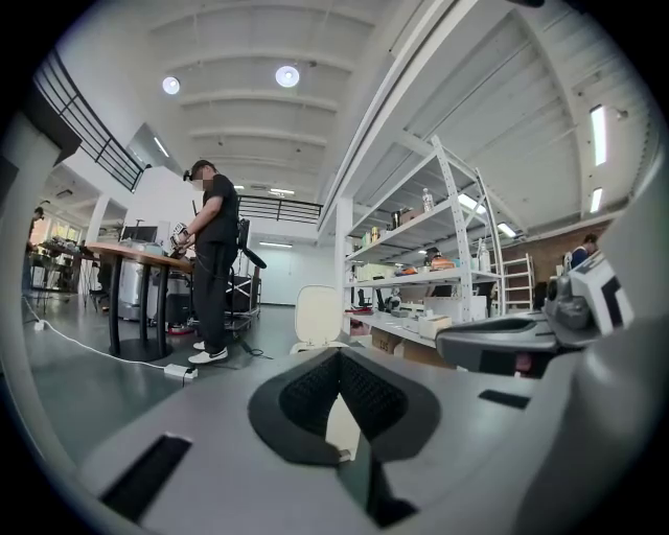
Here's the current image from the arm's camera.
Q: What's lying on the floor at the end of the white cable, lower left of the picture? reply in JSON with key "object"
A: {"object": "white power strip"}
Q: What's the depth to the point located at <317, 315> in feet? Leave out the unit.
A: 2.0
Q: Farther one, the spot at <300, 318> or the person located at <215, 272>?
A: person located at <215, 272>
Q: Is the spot at <319, 173> out past 11 feet from the camera? (yes/no)
A: Yes
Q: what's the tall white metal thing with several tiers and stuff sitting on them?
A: It's a shelving unit.
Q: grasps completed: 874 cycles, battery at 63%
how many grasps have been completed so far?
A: 874 cycles
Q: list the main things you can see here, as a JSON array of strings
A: ["person in black", "round wooden table", "white shelving unit", "power strip", "railing", "ceiling lights", "cardboard box"]
